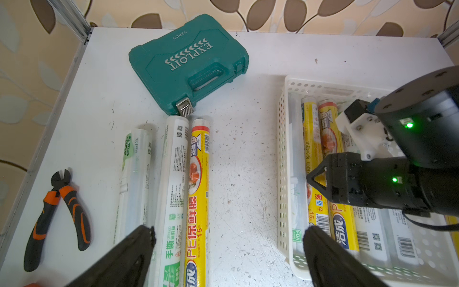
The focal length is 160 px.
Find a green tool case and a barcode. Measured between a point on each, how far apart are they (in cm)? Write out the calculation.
Green tool case: at (184, 64), depth ~ 37.5 cm
Barcode: at (362, 236), depth ~ 28.1 cm
Gap across the image ~ 47.2 cm
Depth gap = 37.5 - 28.1 = 9.4 cm
Straight-line distance = sqrt(gap across the image**2 + depth gap**2) = sqrt(47.2**2 + 9.4**2) = 48.1 cm
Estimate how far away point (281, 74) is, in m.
0.45
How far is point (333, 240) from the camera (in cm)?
7.8
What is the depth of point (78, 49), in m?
0.50
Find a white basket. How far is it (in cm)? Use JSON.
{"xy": [400, 276], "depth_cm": 24.3}
